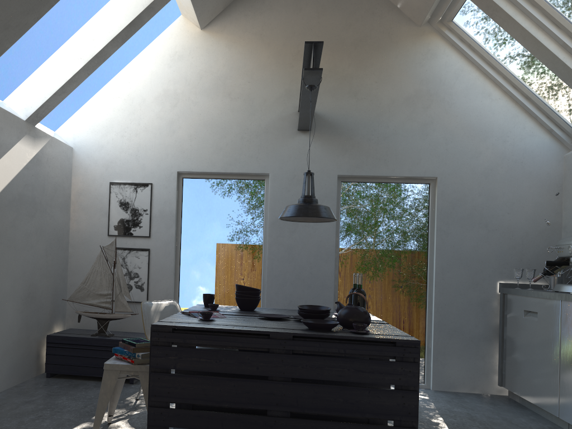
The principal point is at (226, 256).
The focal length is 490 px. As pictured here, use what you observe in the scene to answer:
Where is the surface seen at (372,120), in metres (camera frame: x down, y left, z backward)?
(-1.38, -1.51, -4.98)

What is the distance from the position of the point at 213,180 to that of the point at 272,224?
2.63 ft

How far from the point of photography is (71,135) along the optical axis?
5351 millimetres

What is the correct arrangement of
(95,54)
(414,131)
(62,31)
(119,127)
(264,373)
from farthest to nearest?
(62,31) → (119,127) → (414,131) → (95,54) → (264,373)

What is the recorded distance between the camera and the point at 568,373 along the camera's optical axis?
11.9 ft

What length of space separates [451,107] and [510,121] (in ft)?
1.91

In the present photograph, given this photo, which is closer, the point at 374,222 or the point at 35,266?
the point at 35,266

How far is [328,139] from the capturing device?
502 cm

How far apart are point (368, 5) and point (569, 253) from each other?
120 inches

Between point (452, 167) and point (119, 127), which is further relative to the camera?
point (119, 127)

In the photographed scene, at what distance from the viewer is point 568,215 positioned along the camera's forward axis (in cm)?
464

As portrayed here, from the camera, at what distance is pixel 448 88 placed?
489 centimetres

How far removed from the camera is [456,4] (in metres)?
4.50

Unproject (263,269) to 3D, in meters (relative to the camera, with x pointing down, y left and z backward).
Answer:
(0.14, -0.40, -5.13)

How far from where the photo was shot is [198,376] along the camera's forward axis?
110 inches

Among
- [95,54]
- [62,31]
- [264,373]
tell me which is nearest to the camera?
[264,373]

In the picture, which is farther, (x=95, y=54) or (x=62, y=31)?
(x=62, y=31)

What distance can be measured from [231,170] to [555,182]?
318 cm

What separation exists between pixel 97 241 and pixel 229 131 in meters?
1.86

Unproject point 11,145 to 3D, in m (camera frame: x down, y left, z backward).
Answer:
(-0.94, 1.81, -4.15)

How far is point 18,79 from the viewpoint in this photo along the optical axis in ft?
40.8

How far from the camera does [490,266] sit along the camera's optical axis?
4.81 meters

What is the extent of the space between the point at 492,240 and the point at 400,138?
4.41ft
